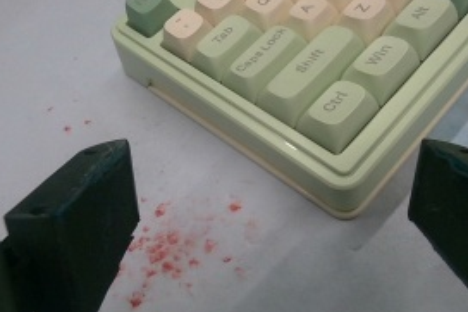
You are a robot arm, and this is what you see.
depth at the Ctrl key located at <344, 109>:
117 millimeters
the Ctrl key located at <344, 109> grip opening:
22 millimeters
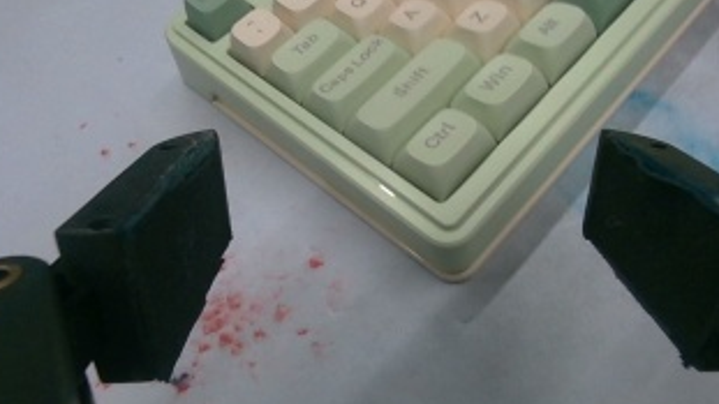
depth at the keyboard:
146 millimeters
